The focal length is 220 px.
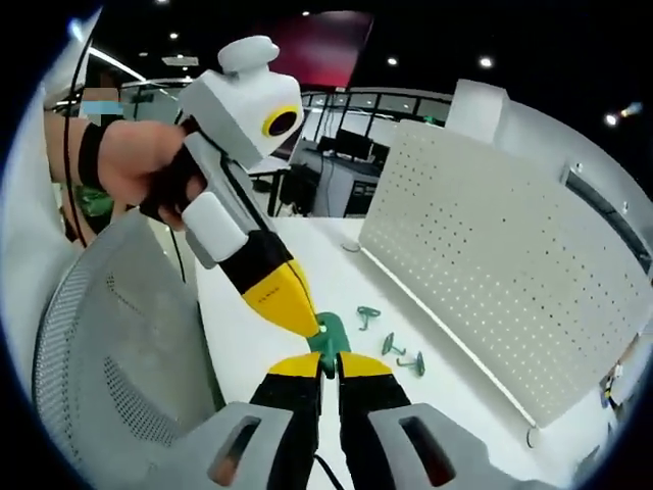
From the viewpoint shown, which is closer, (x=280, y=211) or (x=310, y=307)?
(x=310, y=307)

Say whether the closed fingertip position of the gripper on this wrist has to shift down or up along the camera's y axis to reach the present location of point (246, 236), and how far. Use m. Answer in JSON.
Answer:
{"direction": "up", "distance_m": 0.063}

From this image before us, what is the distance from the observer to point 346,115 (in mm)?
4553

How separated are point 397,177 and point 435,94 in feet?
12.450

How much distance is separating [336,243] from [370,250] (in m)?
0.097

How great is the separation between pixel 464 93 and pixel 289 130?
10.233 feet

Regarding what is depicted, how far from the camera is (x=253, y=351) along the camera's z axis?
0.843ft

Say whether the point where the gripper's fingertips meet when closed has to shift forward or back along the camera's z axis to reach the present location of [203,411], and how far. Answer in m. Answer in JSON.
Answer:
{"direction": "forward", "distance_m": 0.027}

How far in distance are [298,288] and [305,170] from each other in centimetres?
272.4

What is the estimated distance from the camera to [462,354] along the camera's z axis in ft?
1.125

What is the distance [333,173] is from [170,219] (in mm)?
2449

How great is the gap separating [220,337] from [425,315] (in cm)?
40.0

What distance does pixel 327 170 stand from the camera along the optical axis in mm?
2462

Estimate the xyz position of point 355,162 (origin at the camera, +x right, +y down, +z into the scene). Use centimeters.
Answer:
(35.0, -122.1, 275.0)

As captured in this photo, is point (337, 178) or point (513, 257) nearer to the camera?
point (513, 257)

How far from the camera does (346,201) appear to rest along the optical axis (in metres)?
2.305

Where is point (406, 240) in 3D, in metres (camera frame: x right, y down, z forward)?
(0.177, -0.028, 0.476)

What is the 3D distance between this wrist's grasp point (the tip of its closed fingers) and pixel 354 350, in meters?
0.205

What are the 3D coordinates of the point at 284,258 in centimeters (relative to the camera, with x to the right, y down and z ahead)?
(-2.6, 0.4, 12.0)

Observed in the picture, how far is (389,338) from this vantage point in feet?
1.079

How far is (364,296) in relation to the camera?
0.429m

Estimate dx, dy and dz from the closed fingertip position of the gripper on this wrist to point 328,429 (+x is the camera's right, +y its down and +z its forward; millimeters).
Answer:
(-13, 151, 62)

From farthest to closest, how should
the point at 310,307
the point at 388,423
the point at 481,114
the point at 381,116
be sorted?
the point at 381,116 → the point at 481,114 → the point at 310,307 → the point at 388,423

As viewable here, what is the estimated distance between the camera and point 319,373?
0.279 ft

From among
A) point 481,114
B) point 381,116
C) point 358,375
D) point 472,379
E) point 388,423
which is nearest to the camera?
point 388,423

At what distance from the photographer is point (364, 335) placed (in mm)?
339
